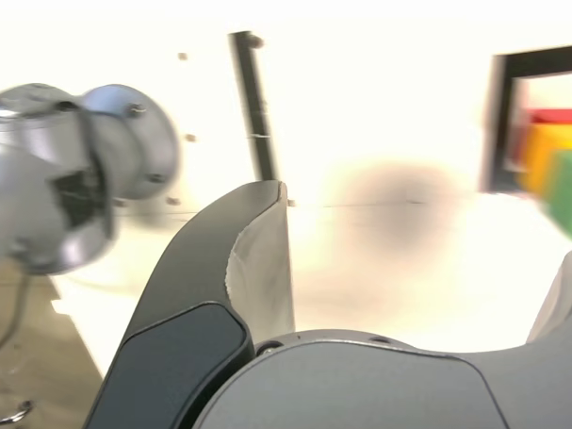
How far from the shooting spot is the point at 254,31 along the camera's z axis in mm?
278

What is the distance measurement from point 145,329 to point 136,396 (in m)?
0.013

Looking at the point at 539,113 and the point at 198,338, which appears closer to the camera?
the point at 198,338

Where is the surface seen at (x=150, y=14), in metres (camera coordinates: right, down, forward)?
(-0.106, -0.156, 0.285)

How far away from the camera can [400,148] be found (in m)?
0.300

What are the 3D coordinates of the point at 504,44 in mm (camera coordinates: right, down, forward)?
(152, -118, 255)

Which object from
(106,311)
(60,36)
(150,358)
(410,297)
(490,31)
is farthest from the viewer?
(106,311)

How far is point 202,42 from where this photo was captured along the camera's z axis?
289 mm

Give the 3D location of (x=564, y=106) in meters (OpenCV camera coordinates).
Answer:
(0.202, -0.078, 0.266)

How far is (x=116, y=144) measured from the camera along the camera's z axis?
0.957 ft

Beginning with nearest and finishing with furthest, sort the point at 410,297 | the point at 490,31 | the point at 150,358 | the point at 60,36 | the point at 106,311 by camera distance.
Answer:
the point at 150,358, the point at 490,31, the point at 60,36, the point at 410,297, the point at 106,311

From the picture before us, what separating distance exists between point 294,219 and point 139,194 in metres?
0.148

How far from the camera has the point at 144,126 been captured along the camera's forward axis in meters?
0.312

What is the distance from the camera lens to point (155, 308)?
75 mm

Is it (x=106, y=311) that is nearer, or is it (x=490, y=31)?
(x=490, y=31)

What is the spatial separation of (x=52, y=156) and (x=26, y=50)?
163mm

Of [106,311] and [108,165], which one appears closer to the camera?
[108,165]

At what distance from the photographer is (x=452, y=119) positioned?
283 millimetres

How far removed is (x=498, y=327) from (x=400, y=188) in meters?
0.183

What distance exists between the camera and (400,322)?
0.382 m

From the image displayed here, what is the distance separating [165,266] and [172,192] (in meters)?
0.285

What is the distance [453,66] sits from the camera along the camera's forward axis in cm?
26.7

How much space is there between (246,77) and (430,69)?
0.458 feet
